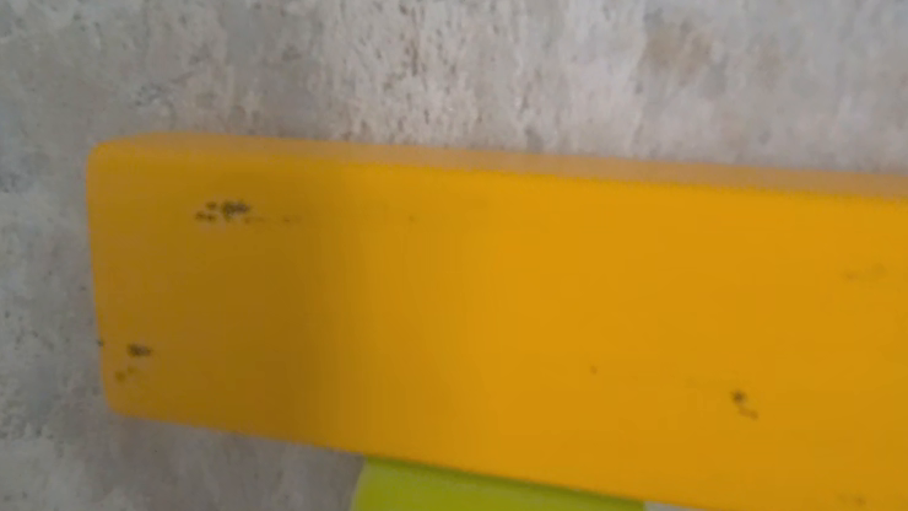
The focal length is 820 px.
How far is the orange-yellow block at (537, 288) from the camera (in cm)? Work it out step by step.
Actual size ≈ 3.0 cm
Endpoints: (510, 478), (557, 158)
Size in the image = √((557 - 510)² + (478 - 158)²) = 323 px
Distance from the camera = focal length · actual size / size in the image = 820 · 3.0 / 323 = 7.6 cm
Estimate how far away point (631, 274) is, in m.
0.075
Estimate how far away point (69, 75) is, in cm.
10.2
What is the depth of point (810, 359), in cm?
7.3
